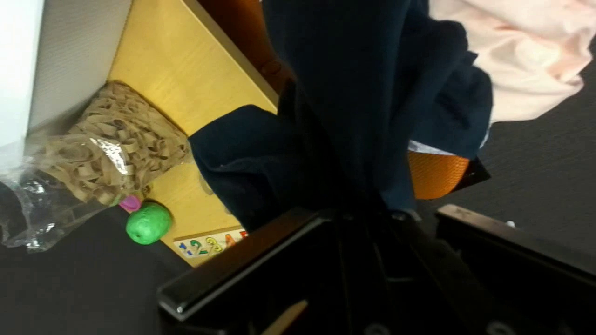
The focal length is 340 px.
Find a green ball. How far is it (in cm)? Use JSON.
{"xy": [150, 220], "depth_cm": 64.8}
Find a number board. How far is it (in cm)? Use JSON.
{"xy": [203, 244], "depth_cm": 72.6}
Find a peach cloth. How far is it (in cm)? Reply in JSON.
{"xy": [531, 35], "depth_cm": 31.7}
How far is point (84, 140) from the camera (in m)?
0.437
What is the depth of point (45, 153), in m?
0.417
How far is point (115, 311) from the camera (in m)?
0.662
